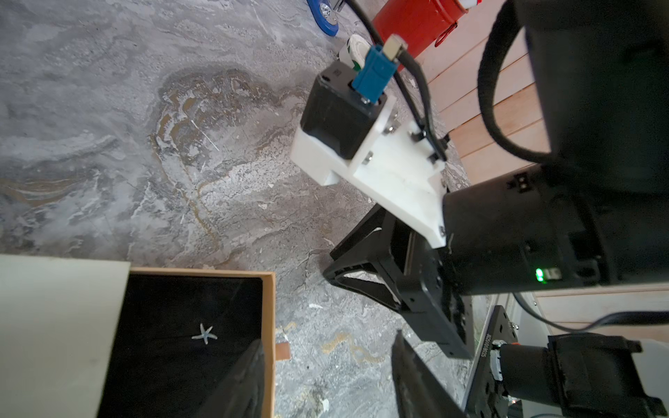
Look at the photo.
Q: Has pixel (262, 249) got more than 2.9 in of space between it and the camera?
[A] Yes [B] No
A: A
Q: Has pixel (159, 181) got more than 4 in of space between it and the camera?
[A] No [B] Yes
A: B
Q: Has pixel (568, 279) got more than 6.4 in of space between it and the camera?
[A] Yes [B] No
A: B
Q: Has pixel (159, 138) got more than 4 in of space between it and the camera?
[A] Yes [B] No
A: A
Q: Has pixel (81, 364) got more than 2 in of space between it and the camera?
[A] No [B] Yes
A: B
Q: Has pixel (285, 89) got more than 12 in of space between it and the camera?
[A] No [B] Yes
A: A
